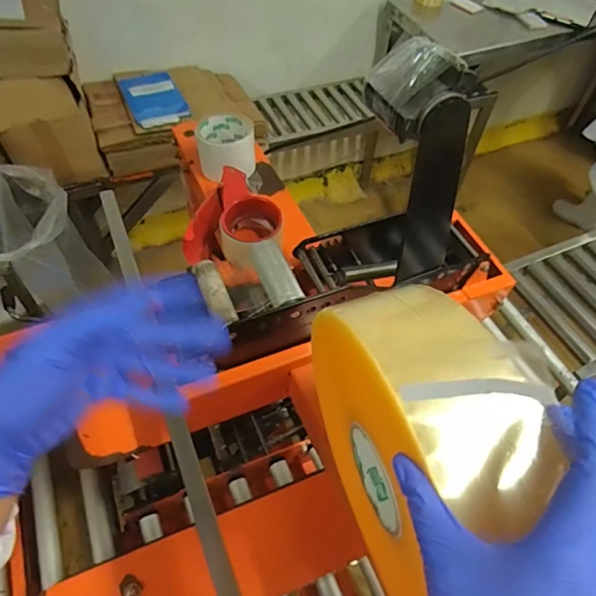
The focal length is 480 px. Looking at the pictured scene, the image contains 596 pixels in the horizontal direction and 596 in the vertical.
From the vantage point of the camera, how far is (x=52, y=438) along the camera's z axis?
11.24 inches

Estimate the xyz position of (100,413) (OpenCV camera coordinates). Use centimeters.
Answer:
(-23.2, 13.6, 56.4)

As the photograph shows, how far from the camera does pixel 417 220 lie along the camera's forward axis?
471 mm

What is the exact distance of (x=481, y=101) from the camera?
1.948m

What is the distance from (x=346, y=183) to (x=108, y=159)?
1274 millimetres

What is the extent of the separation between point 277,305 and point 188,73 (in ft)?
5.093

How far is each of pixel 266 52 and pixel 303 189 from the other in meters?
0.646

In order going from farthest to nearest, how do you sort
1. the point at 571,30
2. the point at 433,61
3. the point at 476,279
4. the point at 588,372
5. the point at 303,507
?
the point at 571,30, the point at 588,372, the point at 303,507, the point at 476,279, the point at 433,61

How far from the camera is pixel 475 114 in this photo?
6.557 ft

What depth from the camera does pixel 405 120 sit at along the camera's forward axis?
1.233 feet

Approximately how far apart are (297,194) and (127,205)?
961 millimetres

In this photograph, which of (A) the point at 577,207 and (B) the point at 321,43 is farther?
(A) the point at 577,207

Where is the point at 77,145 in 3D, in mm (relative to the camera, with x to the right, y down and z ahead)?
(-653, -452, 1417)

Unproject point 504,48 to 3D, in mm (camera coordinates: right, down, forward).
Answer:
(766, -927, 1777)

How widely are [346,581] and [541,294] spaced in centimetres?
74.0

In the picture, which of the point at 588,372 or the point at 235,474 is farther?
the point at 588,372

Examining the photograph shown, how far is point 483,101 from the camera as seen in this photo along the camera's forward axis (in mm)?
1959

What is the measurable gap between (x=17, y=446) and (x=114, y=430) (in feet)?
1.026

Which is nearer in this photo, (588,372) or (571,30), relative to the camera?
(588,372)

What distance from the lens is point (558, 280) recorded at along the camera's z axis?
1112mm

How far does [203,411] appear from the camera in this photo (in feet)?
1.756

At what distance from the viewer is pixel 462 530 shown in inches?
8.74

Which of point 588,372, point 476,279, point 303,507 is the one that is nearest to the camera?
point 476,279
